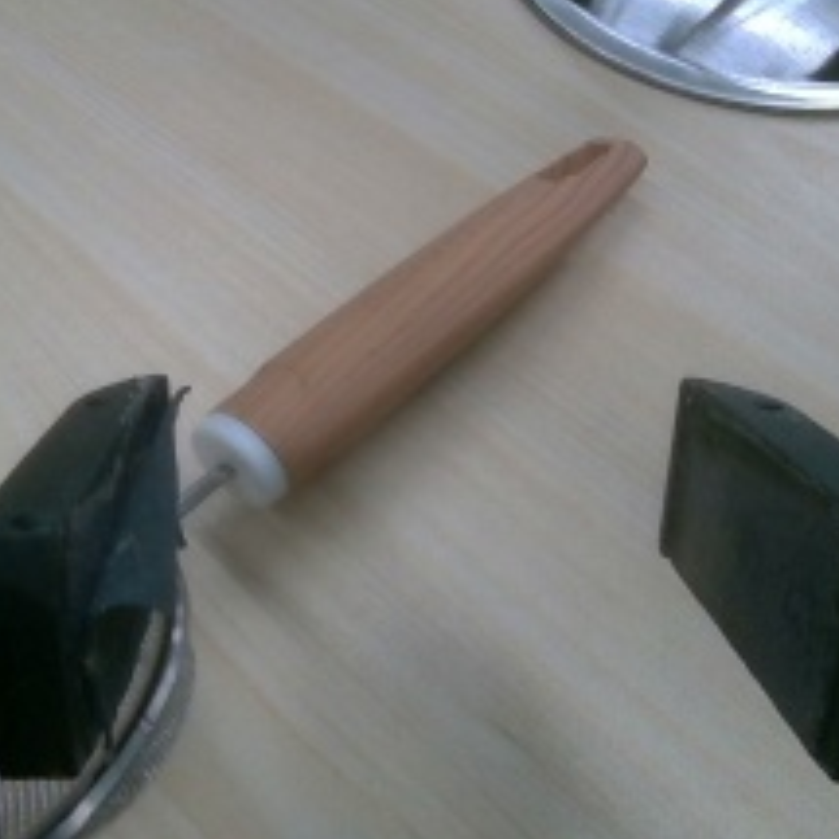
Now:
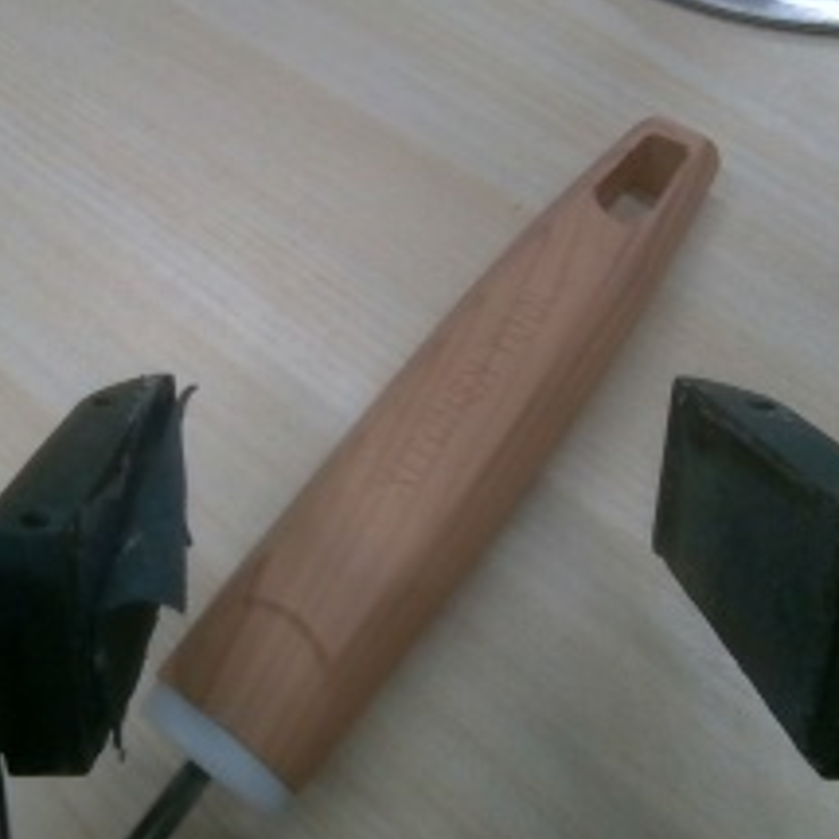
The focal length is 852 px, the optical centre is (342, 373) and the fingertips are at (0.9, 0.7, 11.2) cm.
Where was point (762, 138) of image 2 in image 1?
[686, 170]
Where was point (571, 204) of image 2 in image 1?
[527, 189]
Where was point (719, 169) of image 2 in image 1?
[645, 174]
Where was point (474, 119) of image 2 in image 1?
[471, 136]
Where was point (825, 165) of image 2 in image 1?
[732, 194]
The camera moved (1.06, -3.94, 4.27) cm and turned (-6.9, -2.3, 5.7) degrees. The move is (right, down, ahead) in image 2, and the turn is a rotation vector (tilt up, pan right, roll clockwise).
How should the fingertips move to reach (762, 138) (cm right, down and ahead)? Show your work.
Same point in image 1: (686, 170)
Lens distortion: small
Corrected for the turn = (686, 170) rotated by (6.9, 2.3, -5.7) degrees = (713, 16)
Disparity in y = 16 - 138 = -122 px
Pixels from centre = 16 - 373 = -357 px
Depth = (focal length * move down - pixels from centre * move ahead) / disparity = (852 * (-3.94) - (-357) * 4.27) / (-122) = (-3356.88 - (-1524.39)) / (-122) = -1832.49 / (-122) = 15.0 cm
Right of the camera = (x - centre x) * depth / focal length = (762 - 342) * 15.0 / 852 = 7.4 cm
Down from the camera = (y - centre y) * depth / focal length = (138 - 373) * 15.0 / 852 = -4.1 cm
Offset = (right, down, depth) - fingertips = (7.4, -4.1, 15.0) - (0.9, 0.7, 11.2) = (6.5, -4.8, 3.8) cm
If I closed now, would that point be between the fingertips? no
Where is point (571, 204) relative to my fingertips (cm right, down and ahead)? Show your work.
Same point in image 1: (527, 189)
Lens distortion: small
Corrected for the turn = (527, 189) rotated by (6.9, 2.3, -5.7) degrees = (545, 56)
Disparity in y = 56 - 204 = -148 px
Pixels from centre = 56 - 373 = -317 px
Depth = (focal length * move down - pixels from centre * move ahead) / disparity = (852 * (-3.94) - (-317) * 4.27) / (-148) = (-3356.88 - (-1353.59)) / (-148) = -2003.29 / (-148) = 13.5 cm
Right of the camera = (x - centre x) * depth / focal length = (571 - 342) * 13.5 / 852 = 3.6 cm
Down from the camera = (y - centre y) * depth / focal length = (204 - 373) * 13.5 / 852 = -2.7 cm
Offset = (right, down, depth) - fingertips = (3.6, -2.7, 13.5) - (0.9, 0.7, 11.2) = (2.7, -3.4, 2.3) cm
If I closed now, would that point be between the fingertips? no
